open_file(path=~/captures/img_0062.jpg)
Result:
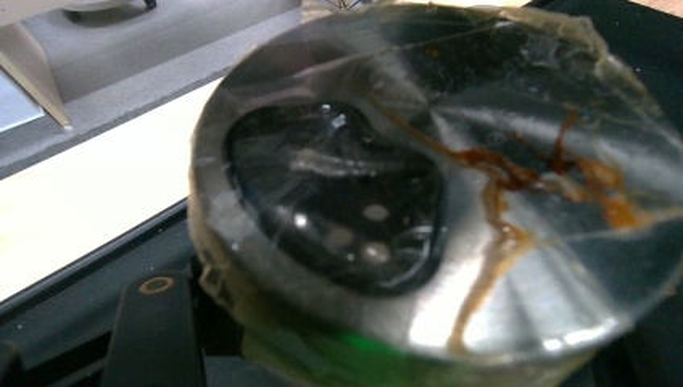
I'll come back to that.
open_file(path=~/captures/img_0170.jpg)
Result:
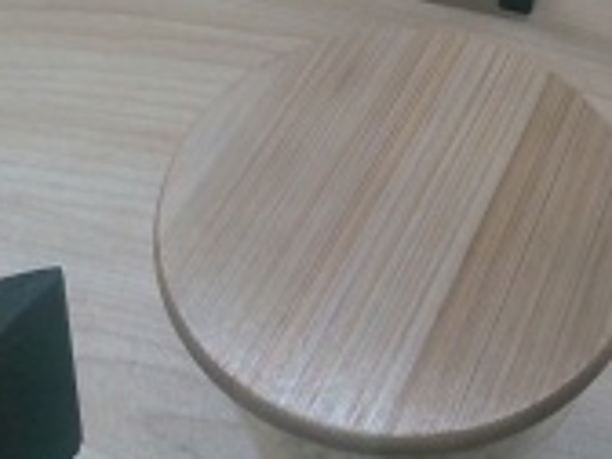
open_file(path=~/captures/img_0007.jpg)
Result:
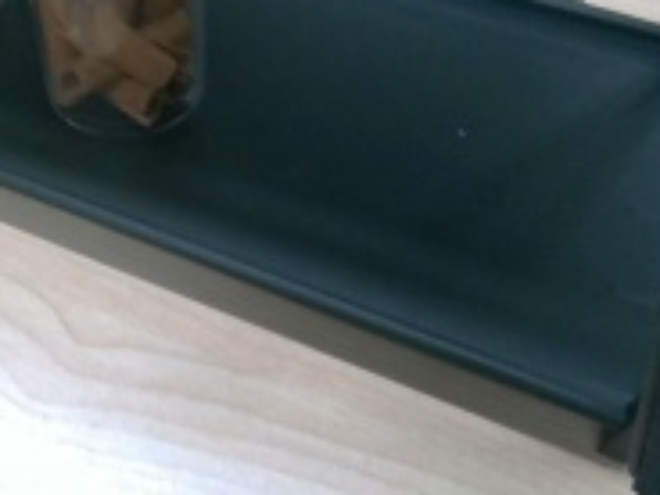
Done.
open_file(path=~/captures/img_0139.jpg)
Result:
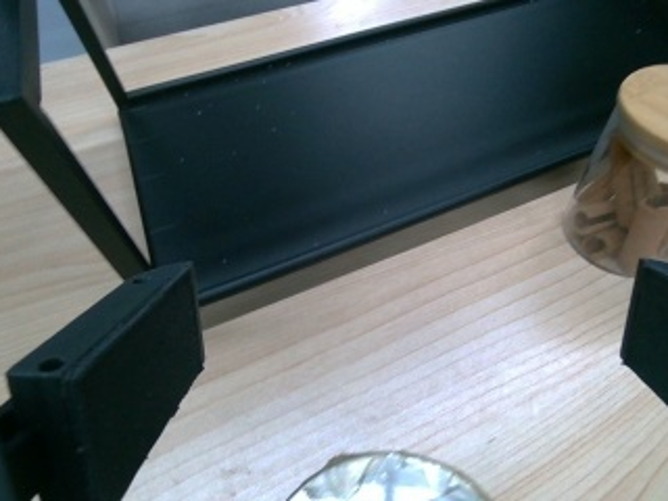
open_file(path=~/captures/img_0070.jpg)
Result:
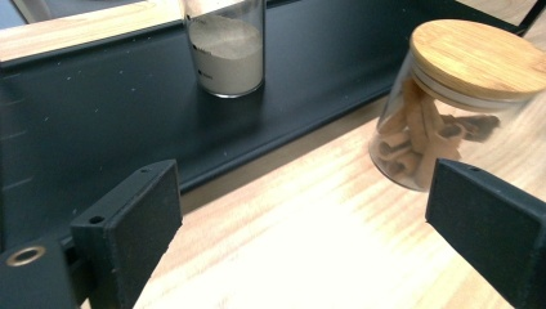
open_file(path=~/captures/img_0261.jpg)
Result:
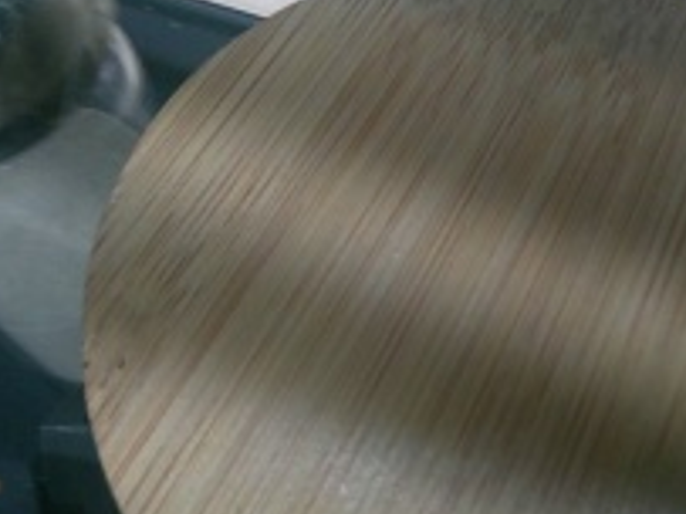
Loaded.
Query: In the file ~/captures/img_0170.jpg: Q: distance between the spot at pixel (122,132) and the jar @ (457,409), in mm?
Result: 163mm
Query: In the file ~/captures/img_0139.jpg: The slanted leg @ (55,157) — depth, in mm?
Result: 138mm
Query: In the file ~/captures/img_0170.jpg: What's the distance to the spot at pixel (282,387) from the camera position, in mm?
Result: 95mm
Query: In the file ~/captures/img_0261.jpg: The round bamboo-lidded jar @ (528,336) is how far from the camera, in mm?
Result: 66mm
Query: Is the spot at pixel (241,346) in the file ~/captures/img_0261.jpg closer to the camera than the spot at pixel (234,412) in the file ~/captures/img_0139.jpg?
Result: Yes
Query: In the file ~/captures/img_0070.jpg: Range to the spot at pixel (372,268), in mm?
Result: 156mm
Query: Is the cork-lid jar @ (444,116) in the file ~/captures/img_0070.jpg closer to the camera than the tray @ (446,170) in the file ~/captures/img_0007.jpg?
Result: Yes
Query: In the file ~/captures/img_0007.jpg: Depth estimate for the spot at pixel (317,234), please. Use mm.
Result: 282mm
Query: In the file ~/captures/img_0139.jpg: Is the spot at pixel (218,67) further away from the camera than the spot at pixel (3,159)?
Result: Yes
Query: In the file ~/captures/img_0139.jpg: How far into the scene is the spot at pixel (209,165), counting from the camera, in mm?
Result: 288mm
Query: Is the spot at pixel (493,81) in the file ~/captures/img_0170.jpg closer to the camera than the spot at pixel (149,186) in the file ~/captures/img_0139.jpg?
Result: Yes
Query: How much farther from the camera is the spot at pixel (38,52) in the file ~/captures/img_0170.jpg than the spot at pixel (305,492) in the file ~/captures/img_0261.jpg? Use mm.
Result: 187mm
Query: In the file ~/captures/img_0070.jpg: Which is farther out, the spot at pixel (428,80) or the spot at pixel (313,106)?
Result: The spot at pixel (313,106)
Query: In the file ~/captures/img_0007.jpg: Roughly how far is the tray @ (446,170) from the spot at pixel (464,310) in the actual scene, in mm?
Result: 64mm
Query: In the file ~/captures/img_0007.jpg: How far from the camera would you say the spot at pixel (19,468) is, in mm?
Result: 227mm
